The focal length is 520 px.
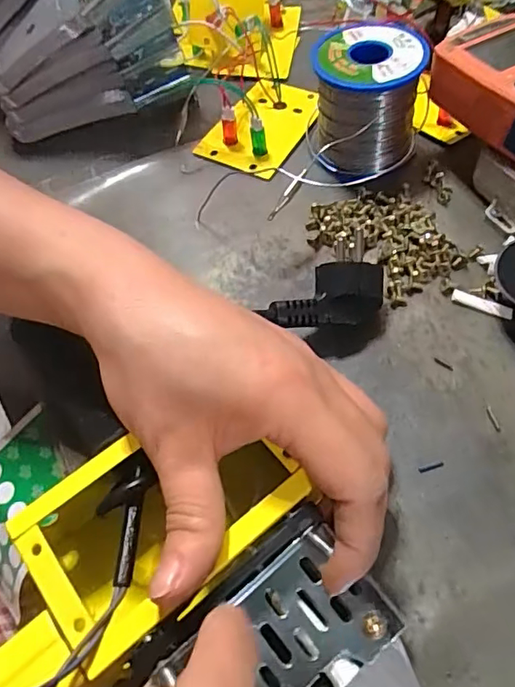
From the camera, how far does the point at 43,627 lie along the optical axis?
170mm

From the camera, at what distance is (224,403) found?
167mm

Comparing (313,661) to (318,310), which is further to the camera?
(318,310)

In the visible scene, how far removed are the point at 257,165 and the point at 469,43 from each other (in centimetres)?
14.0

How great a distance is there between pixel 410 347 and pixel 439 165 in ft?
0.440

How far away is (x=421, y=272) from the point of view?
0.898 ft

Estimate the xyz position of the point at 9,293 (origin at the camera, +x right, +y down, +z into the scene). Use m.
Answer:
(-0.095, -0.019, 0.202)

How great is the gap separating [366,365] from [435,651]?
0.120 m

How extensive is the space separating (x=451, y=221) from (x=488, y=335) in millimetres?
78

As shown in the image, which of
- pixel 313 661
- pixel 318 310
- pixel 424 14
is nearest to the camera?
pixel 313 661

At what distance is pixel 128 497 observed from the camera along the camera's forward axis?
0.192 m

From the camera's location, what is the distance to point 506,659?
186 millimetres

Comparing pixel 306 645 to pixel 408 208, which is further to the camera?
pixel 408 208

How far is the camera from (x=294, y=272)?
286 mm

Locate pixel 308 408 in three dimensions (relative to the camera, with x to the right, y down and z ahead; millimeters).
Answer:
(17, 21, 169)

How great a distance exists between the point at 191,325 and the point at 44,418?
0.127 m

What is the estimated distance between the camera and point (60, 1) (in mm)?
321

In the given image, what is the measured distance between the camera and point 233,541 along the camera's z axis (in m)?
0.178

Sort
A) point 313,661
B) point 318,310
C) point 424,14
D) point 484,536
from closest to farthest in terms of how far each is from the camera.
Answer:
point 313,661 → point 484,536 → point 318,310 → point 424,14

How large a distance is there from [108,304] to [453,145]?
262 mm

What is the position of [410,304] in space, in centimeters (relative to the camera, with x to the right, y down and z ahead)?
(8.1, -2.0, 26.8)

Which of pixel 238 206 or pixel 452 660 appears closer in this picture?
pixel 452 660

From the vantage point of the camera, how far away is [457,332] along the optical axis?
10.14 inches
